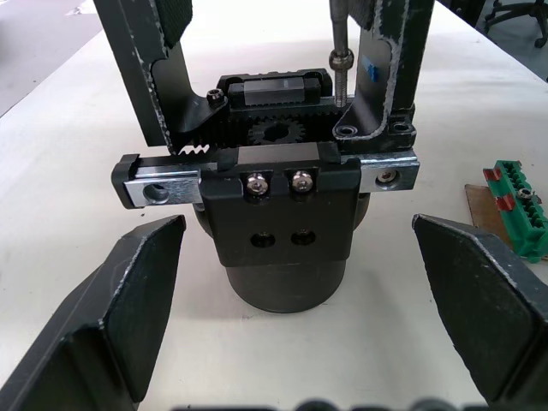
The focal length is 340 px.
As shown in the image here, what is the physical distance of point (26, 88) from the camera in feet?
1.000

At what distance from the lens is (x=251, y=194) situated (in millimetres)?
74

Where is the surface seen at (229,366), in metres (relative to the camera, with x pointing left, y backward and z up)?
(0.014, -0.109, -0.053)

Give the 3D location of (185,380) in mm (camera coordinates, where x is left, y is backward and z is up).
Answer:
(28, -107, -57)

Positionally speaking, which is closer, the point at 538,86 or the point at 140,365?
the point at 140,365

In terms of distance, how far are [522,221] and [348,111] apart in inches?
3.50

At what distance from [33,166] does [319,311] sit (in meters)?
0.201

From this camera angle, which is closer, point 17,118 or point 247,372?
point 247,372

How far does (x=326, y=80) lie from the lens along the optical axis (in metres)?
0.105

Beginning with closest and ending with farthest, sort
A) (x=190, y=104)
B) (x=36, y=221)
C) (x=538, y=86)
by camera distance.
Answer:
(x=190, y=104) < (x=36, y=221) < (x=538, y=86)

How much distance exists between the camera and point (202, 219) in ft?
0.296

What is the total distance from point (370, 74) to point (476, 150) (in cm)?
13.0

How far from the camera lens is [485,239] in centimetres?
7.2

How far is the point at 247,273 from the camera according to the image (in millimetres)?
110

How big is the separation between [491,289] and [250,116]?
0.076 m

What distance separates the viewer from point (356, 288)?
0.407ft

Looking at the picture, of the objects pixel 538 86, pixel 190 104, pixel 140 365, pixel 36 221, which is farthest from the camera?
pixel 538 86

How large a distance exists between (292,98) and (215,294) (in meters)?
0.078

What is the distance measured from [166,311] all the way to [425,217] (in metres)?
0.074

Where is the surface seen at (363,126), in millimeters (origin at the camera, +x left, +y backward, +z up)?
(-23, -84, 20)

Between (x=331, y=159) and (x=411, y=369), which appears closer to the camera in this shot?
(x=331, y=159)

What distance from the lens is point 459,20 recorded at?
0.338 m

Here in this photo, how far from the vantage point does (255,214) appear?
0.075 meters
